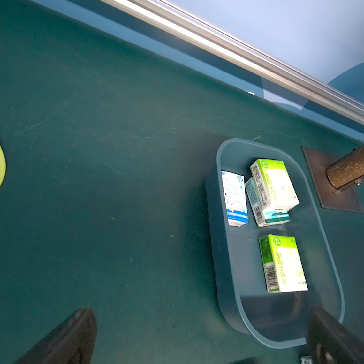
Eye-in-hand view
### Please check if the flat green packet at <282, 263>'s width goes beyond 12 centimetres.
nope

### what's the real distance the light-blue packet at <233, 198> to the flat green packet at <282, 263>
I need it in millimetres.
I get 103 millimetres.

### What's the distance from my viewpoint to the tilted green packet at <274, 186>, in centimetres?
I'd say 30 centimetres.

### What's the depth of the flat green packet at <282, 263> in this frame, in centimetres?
The flat green packet at <282, 263> sits about 29 centimetres away.

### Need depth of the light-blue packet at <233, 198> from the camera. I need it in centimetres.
Close to 30 centimetres.

